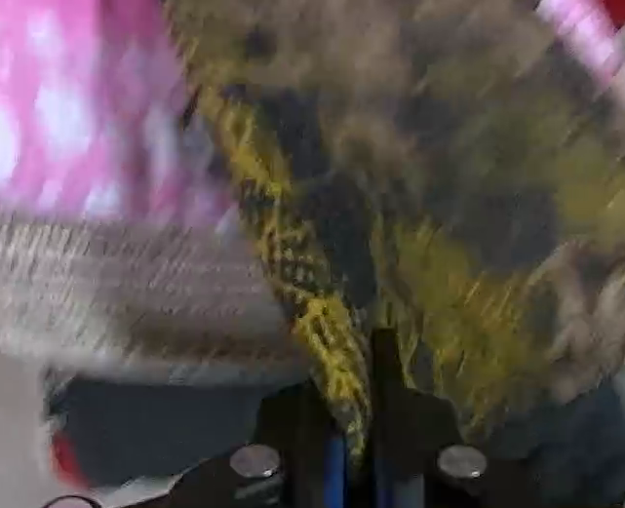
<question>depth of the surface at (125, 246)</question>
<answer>Roughly 14.4 cm</answer>
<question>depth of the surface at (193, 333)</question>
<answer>Roughly 15.1 cm</answer>
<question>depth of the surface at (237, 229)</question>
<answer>Roughly 16.5 cm</answer>
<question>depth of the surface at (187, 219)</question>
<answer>Roughly 15.6 cm</answer>
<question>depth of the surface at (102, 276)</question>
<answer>Roughly 13.9 cm</answer>
